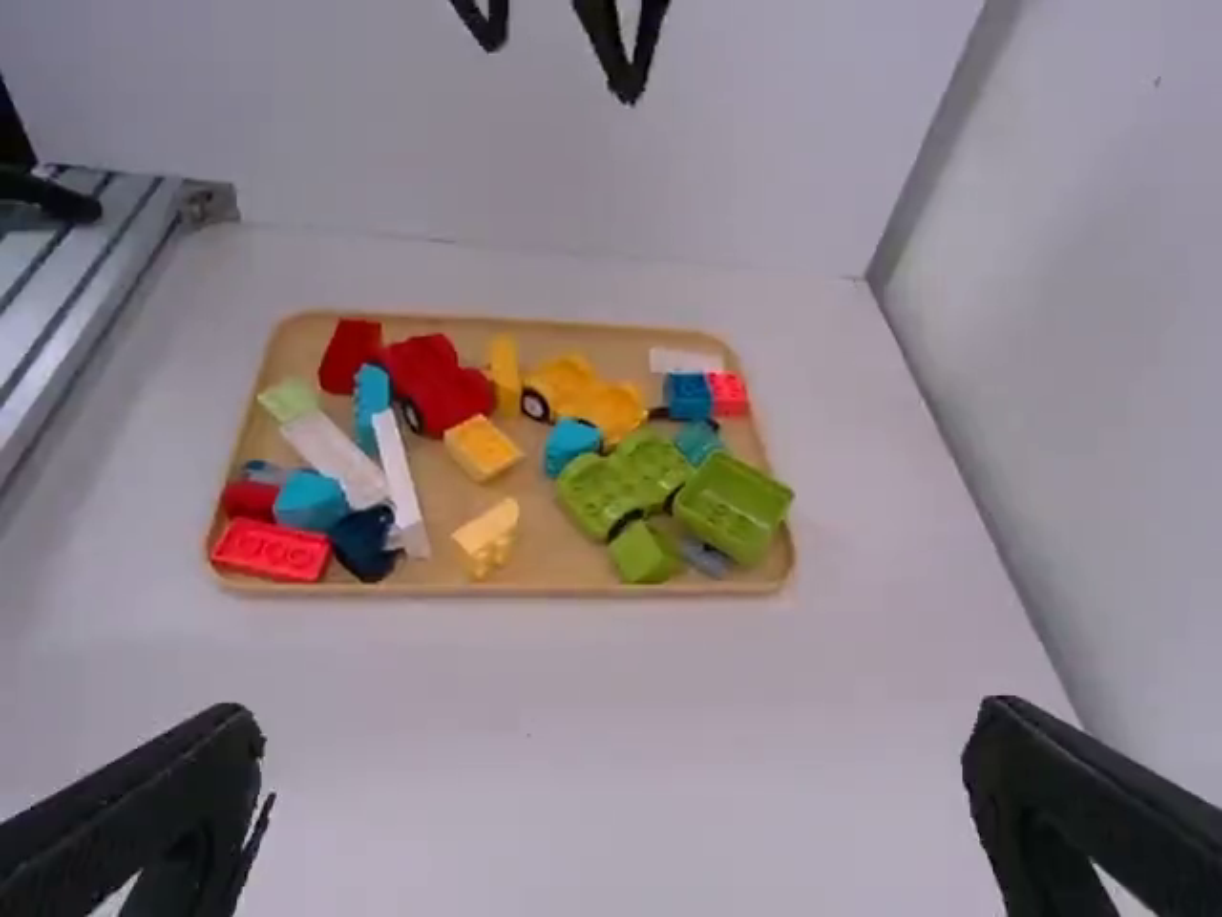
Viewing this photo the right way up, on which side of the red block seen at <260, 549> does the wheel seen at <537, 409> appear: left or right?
right
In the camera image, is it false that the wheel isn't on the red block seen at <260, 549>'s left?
no
